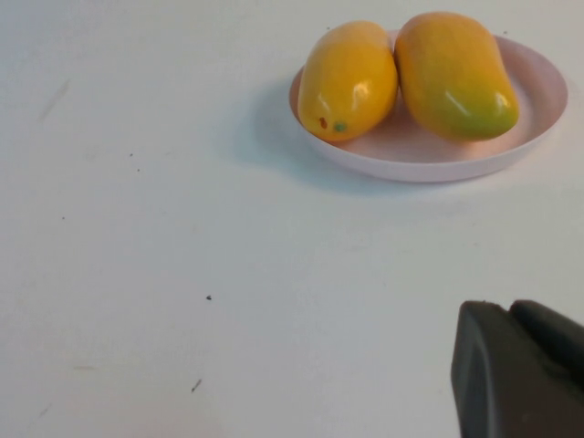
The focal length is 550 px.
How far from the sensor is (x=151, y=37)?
0.541 metres

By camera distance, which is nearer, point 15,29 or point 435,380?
point 435,380

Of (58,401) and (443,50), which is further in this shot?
(443,50)

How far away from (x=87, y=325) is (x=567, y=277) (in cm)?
23.7

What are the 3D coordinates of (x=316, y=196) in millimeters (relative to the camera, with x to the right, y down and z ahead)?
(17, -21, 337)

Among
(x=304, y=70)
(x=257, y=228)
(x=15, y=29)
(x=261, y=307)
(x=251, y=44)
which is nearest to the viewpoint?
(x=261, y=307)

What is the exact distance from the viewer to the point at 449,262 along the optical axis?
28.7 cm

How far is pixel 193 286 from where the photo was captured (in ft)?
0.952

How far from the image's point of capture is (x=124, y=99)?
0.453 meters

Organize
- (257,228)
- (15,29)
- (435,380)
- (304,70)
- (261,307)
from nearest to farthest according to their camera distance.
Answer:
(435,380) < (261,307) < (257,228) < (304,70) < (15,29)

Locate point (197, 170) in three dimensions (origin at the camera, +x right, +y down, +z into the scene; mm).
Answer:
(-61, -41, 368)

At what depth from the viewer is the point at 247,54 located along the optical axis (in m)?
0.496

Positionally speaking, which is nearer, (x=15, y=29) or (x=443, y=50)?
(x=443, y=50)

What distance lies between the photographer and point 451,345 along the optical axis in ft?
0.813

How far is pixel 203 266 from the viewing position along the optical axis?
0.300 m

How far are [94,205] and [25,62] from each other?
25.5cm

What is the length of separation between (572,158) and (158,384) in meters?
0.274

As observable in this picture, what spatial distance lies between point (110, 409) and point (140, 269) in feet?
0.276

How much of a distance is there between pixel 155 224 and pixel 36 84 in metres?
0.242

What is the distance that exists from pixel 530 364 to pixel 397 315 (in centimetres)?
17.8

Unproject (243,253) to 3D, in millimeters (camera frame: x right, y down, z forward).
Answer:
(-25, 12, 305)

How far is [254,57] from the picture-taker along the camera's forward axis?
490 millimetres

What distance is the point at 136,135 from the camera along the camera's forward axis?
408 mm
